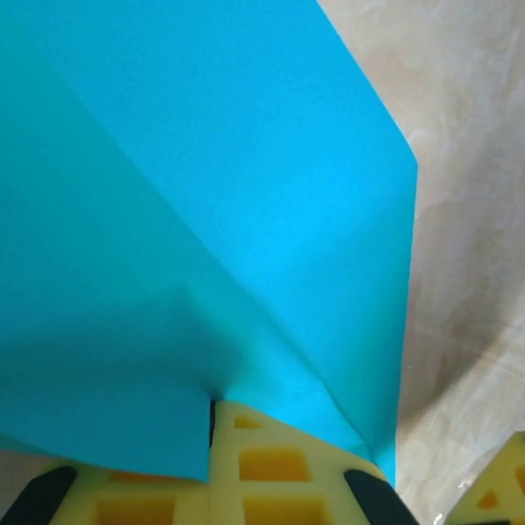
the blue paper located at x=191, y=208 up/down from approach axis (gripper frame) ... Up: 0.046m
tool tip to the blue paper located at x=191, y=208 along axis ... 0.008m
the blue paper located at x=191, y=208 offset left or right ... Left: 0.003m
